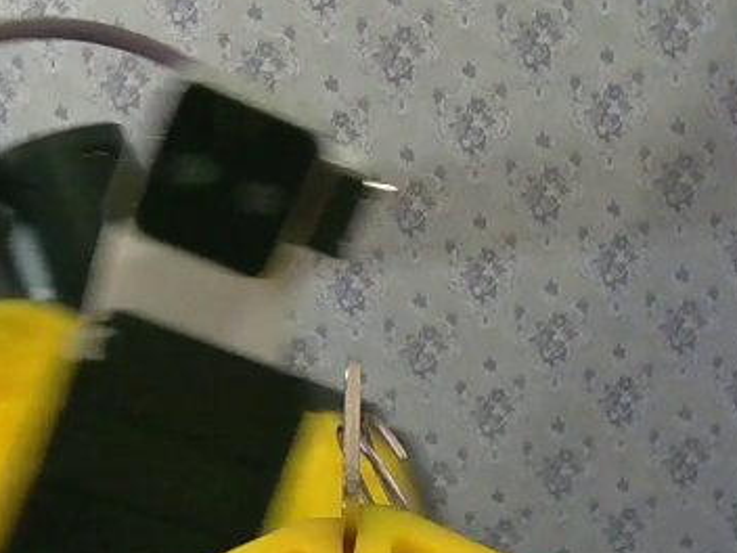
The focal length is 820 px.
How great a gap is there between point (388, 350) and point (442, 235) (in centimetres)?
11.4

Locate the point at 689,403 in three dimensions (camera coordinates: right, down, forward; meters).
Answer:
(0.292, 0.115, 0.761)

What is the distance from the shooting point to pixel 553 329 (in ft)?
2.43

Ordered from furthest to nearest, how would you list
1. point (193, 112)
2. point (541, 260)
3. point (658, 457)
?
point (658, 457) > point (541, 260) > point (193, 112)

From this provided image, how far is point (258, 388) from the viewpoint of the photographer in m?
0.20

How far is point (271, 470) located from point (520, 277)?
0.55 metres

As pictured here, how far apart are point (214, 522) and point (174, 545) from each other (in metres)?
0.01

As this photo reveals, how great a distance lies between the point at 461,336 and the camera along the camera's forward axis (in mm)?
738

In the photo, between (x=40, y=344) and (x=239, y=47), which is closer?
(x=40, y=344)

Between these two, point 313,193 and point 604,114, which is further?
point 604,114

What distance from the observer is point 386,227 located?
71.4 centimetres

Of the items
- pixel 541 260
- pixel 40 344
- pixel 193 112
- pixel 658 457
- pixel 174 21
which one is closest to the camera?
pixel 40 344

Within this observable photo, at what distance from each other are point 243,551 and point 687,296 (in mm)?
719

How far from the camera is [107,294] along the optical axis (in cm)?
19.5

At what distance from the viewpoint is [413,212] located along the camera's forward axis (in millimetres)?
712

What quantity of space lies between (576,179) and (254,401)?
0.56 m

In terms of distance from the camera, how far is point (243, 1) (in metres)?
0.67

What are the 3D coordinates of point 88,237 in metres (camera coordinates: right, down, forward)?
(-0.089, -0.012, 0.256)

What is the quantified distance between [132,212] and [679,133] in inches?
24.14

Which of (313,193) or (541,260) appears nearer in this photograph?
(313,193)

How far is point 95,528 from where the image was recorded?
18.9 cm

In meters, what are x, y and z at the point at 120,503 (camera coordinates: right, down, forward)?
(-0.058, 0.053, 0.190)

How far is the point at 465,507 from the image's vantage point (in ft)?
2.55
